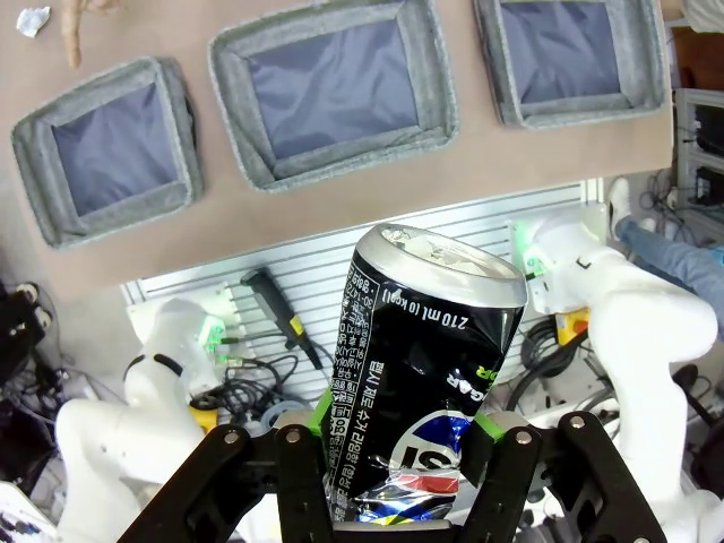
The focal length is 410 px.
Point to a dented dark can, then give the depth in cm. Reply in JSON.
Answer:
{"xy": [423, 373], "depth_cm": 10.1}

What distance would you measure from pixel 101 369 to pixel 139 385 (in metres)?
1.56

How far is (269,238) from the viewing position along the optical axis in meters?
0.61

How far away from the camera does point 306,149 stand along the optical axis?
21.87 inches

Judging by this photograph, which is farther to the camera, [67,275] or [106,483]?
[67,275]

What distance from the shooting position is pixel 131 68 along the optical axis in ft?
1.43

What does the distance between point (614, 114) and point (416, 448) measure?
60.6cm

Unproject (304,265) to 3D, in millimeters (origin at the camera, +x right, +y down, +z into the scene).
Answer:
(-120, -24, 800)

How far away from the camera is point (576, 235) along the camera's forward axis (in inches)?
28.47

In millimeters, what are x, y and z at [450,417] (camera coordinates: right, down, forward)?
(23, 39, 107)

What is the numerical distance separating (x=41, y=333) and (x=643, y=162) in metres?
2.24

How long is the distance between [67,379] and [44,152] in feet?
6.07

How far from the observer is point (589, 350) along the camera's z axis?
3.052 feet

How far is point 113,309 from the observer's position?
162.8 cm

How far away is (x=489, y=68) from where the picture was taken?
0.52m

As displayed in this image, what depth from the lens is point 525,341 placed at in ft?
3.02

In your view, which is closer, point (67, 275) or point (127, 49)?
point (127, 49)

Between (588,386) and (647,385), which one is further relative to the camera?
(588,386)
